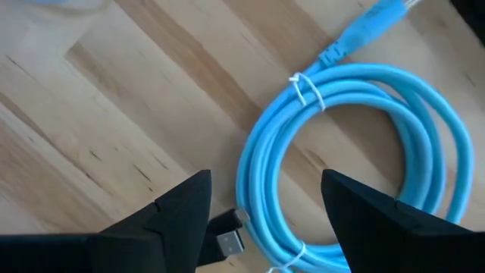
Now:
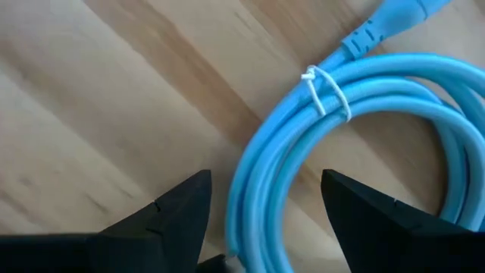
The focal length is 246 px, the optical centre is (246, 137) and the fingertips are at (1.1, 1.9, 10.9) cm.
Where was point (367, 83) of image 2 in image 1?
[335, 84]
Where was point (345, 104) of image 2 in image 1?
[320, 98]
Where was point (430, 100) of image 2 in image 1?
[382, 96]
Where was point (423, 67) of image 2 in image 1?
[374, 74]
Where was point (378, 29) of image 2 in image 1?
[342, 48]
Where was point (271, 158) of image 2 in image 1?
[268, 138]
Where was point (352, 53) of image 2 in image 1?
[325, 63]
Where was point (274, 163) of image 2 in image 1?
[271, 141]
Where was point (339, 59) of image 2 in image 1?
[316, 67]
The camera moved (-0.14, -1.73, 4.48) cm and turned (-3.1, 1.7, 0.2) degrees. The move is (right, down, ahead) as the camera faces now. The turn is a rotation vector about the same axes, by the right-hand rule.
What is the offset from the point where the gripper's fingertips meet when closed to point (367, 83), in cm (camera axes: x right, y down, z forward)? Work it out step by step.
In image 1: (335, 84)
Lens distortion: small
With the camera's turn undone = (335, 84) rotated by (3.1, -1.7, -0.2) degrees = (328, 70)
Shift in x = 328 − 367 = -39 px
Pixels from centre = 328 − 246 = 82 px
Depth = (focal length × move right − pixels from centre × move ahead) ÷ shift = (246 × (-0.14) − 82 × 4.48) ÷ (-39) = (-34.44 − 367.36) ÷ (-39) = -401.8 ÷ (-39) = 10.3 cm
Right of the camera = (x − centre x) × depth ÷ focal length = (367 − 246) × 10.3 ÷ 246 = 5.1 cm
Down from the camera = (y − centre y) × depth ÷ focal length = (83 − 137) × 10.3 ÷ 246 = -2.3 cm
Offset = (right, down, depth) − fingertips = (5.1, -2.3, 10.3) − (1.1, 1.9, 10.9) = (4.0, -4.2, -0.6) cm
Is that point where the fingertips would close? no
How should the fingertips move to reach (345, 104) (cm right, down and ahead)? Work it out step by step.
In image 1: (320, 98)
Lens distortion: small
With the camera's turn undone = (320, 98) rotated by (3.1, -1.7, -0.2) degrees = (313, 84)
Shift in x = 313 − 345 = -32 px
Pixels from centre = 313 − 246 = 67 px
Depth = (focal length × move right − pixels from centre × move ahead) ÷ shift = (246 × (-0.14) − 67 × 4.48) ÷ (-32) = (-34.44 − 300.16) ÷ (-32) = -334.6 ÷ (-32) = 10.5 cm
Right of the camera = (x − centre x) × depth ÷ focal length = (345 − 246) × 10.5 ÷ 246 = 4.2 cm
Down from the camera = (y − centre y) × depth ÷ focal length = (104 − 137) × 10.5 ÷ 246 = -1.4 cm
Offset = (right, down, depth) − fingertips = (4.2, -1.4, 10.5) − (1.1, 1.9, 10.9) = (3.1, -3.3, -0.4) cm
Is that point where the fingertips would close? no
